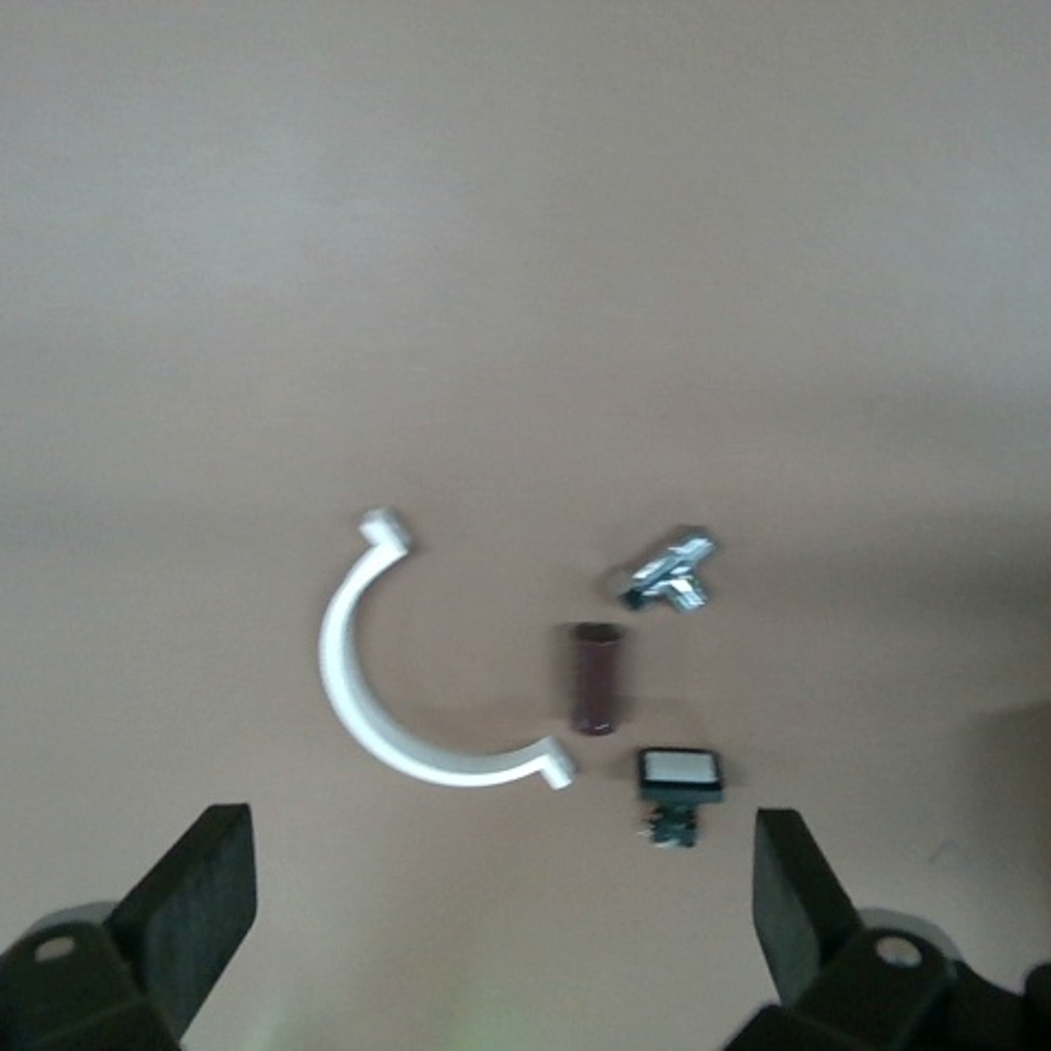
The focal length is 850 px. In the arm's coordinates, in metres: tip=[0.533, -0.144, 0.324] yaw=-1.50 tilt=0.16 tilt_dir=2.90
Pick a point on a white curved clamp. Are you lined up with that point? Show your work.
White curved clamp: pixel (362, 712)
Spot straight below the gripper: (567, 502)
Offset right in the picture ≈ -0.126 m
Offset up in the picture ≈ -0.126 m
Picture right, in the arm's axes = (cos(yaw), sin(yaw)) = (cos(-1.50), sin(-1.50)) = (0.071, -0.997)
Picture up, in the arm's axes = (-sin(yaw), cos(yaw)) = (0.997, 0.071)
Move = offset right · picture right + offset up · picture up = -0.126 · (0.071, -0.997) + (-0.126) · (0.997, 0.071) = (-0.135, 0.117) m
New position = tip + move = (0.533, -0.144) + (-0.135, 0.117) = (0.398, -0.027) m
Length of the move = √((-0.135)² + 0.117²) = 0.179 m
Lined up (within 0.02 m)? 0.179 ≥ 0.02, so no
